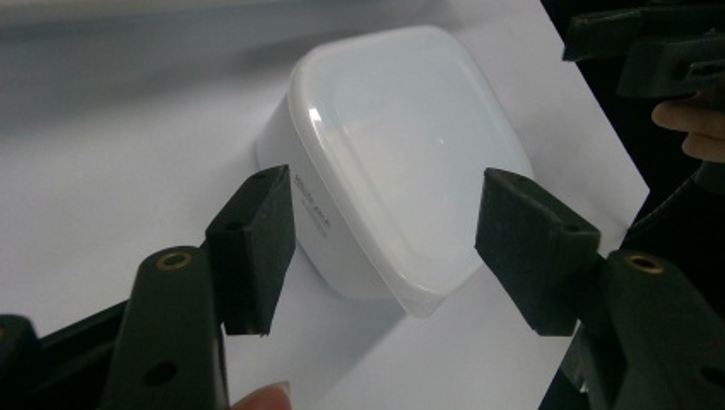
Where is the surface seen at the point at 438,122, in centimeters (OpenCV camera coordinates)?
(3.5, -3.9, 17.3)

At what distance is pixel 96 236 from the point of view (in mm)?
141

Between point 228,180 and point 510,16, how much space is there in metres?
0.375

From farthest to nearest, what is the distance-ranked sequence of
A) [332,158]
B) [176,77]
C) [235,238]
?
1. [176,77]
2. [332,158]
3. [235,238]

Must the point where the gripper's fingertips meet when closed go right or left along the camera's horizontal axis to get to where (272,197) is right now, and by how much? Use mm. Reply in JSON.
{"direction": "left", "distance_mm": 27}

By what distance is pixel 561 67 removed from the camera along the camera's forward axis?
439 millimetres

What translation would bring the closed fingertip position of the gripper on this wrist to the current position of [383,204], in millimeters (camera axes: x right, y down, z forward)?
(3, 4, 32)

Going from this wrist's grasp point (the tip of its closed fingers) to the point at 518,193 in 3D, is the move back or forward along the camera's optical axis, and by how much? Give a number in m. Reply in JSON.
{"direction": "back", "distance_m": 0.020}

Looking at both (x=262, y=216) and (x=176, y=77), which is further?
(x=176, y=77)

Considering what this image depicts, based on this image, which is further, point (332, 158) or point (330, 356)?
point (330, 356)

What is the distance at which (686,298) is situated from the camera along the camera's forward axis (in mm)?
61

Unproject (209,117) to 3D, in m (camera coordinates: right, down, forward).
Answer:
(-0.075, -0.043, 0.180)

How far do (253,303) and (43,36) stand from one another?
0.518ft

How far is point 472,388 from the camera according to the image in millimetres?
222

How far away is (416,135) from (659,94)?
109 millimetres

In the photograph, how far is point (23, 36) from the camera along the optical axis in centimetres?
14.6

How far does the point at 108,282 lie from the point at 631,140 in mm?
599

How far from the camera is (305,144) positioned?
0.135 m

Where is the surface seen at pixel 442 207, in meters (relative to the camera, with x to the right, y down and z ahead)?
(0.034, 0.001, 0.157)

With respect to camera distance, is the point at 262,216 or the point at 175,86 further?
the point at 175,86

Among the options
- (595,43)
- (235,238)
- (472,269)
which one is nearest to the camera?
(235,238)

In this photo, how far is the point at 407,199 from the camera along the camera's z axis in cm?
14.8

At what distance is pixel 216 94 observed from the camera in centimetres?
18.6

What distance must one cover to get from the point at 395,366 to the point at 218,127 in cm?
15.3

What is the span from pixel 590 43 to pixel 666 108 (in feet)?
0.229

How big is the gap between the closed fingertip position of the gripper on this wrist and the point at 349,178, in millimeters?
29

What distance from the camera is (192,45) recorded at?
0.186 metres
